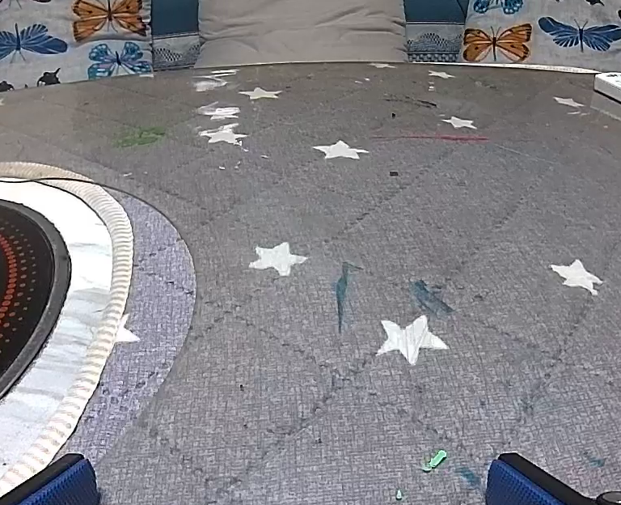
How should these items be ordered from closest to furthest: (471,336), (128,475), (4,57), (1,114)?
(128,475)
(471,336)
(1,114)
(4,57)

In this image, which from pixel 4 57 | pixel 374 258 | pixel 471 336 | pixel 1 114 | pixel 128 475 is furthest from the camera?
pixel 4 57

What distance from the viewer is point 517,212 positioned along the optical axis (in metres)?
0.294

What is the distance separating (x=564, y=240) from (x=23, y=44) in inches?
63.80

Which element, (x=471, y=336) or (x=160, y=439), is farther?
(x=471, y=336)

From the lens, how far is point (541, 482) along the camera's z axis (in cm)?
10.3

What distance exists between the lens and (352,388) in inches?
7.33

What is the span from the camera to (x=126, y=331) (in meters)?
0.212

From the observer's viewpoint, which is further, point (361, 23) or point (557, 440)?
point (361, 23)

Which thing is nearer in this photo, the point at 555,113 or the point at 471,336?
the point at 471,336

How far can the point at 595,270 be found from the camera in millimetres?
250

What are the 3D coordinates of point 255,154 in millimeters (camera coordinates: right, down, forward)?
(-31, -56, 348)

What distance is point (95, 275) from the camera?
244 millimetres

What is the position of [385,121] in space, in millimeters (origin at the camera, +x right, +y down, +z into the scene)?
(50, -87, 400)

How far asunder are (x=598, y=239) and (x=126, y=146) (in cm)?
27.5

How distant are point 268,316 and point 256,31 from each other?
5.048 ft

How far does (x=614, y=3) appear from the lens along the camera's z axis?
158.3 cm

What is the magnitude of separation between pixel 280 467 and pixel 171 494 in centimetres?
3.1

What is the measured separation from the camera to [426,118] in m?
0.409

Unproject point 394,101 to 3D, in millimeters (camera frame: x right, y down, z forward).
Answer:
(61, -112, 439)

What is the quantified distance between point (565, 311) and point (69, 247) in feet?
0.706

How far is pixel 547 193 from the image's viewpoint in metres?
0.316

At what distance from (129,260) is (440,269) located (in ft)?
0.427
